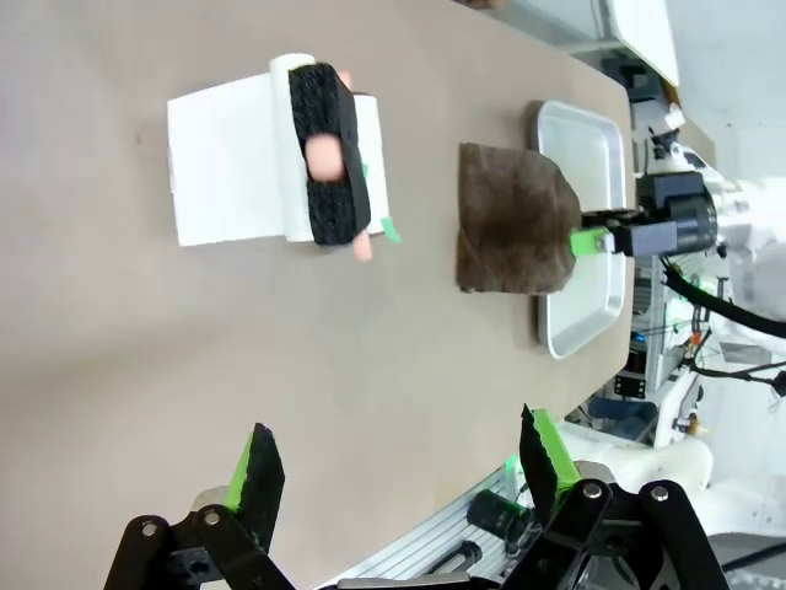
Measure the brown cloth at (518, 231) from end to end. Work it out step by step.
True size ≈ 14.8 cm
Opposite edges: (517, 291), (521, 150)
Size in pixels = √((521 - 517)² + (291 - 150)²) = 141 px
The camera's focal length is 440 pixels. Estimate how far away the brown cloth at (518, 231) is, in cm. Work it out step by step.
Distance = focal length × true size / size in pixels = 440 × 14.8 / 141 = 46.2 cm
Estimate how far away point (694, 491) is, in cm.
66.9
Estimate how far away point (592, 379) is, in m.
0.795
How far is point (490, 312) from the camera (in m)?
0.526
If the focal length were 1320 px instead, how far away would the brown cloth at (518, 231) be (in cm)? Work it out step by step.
Distance = focal length × true size / size in pixels = 1320 × 14.8 / 141 = 138.6 cm
